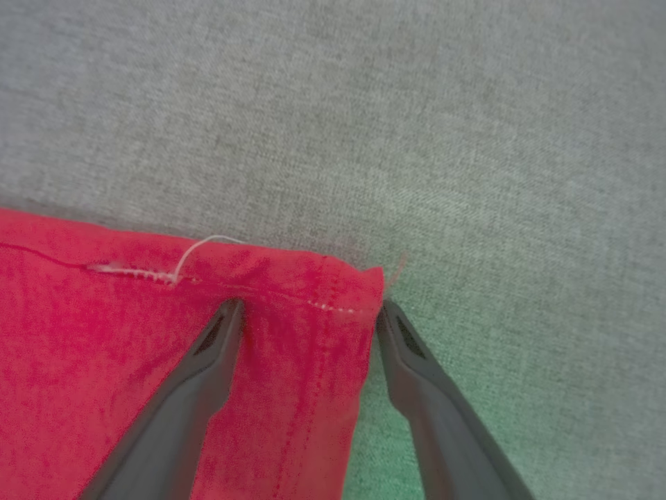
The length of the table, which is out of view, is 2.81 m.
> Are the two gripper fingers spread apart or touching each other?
The two gripper fingers are spread apart.
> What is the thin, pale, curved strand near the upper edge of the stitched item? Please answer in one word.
Thread
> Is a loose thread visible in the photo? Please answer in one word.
Yes
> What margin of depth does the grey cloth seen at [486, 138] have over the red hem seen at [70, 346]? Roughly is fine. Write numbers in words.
two centimetres
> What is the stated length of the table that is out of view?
The stated length of the table is 2.81 m.
